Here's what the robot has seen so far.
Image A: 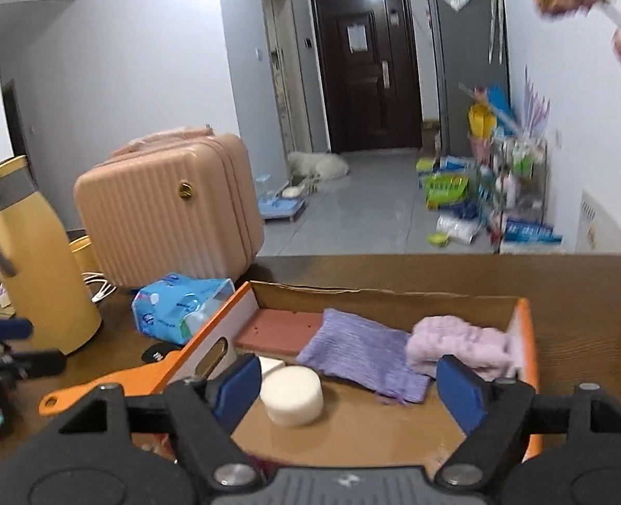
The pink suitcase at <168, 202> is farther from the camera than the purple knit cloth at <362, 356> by 0.166 meters.
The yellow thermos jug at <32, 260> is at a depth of 0.462 meters.
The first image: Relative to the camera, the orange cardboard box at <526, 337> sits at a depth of 0.307 meters.
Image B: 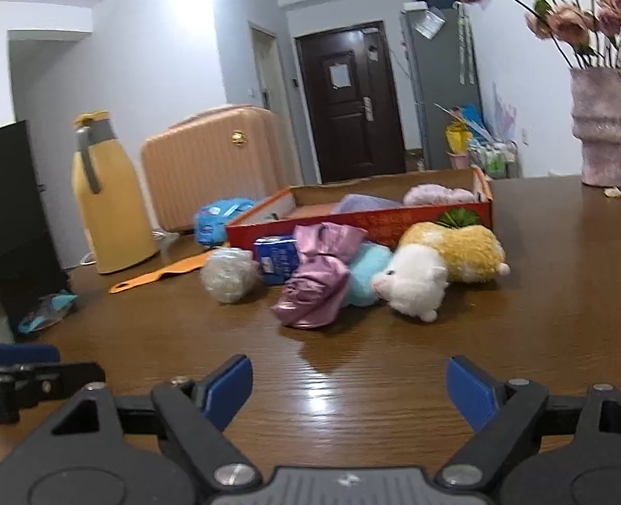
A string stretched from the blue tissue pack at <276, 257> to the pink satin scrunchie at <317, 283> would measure 0.118 meters.
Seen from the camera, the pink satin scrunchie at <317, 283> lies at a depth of 0.338 meters.
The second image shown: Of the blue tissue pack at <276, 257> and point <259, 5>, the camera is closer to the blue tissue pack at <276, 257>.
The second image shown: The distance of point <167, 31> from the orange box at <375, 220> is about 3.294 meters.
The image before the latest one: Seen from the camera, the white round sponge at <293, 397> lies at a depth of 0.348 meters.
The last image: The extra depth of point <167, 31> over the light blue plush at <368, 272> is 2.404 meters.
